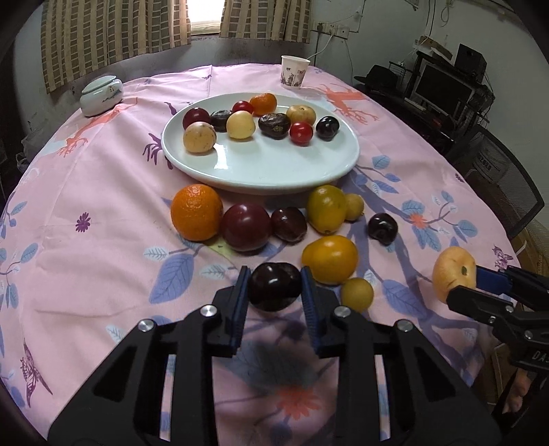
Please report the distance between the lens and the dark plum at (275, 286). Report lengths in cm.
10.4 centimetres

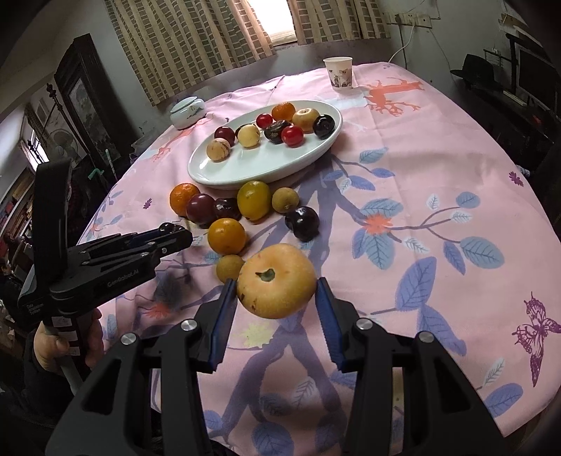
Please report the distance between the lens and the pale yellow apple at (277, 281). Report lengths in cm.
11.1 centimetres

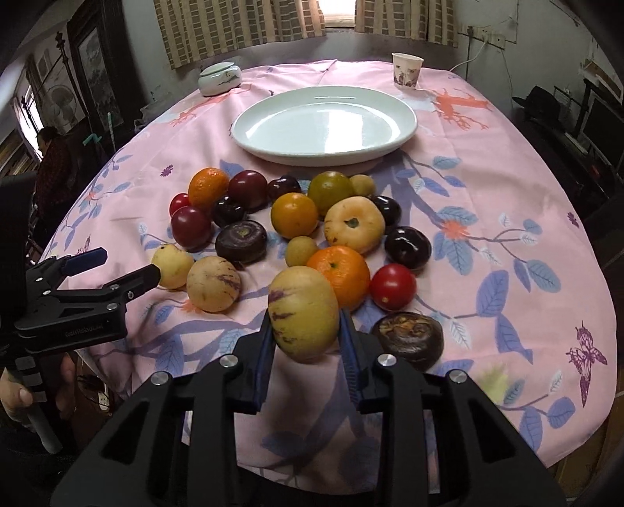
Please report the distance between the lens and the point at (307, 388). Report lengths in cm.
11.3 centimetres

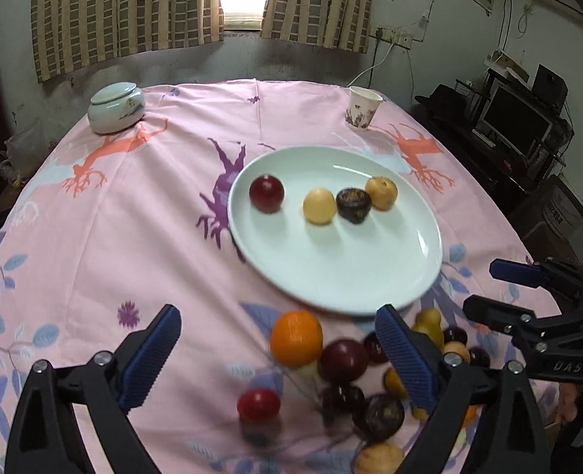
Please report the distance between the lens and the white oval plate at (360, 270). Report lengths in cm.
26.0 centimetres

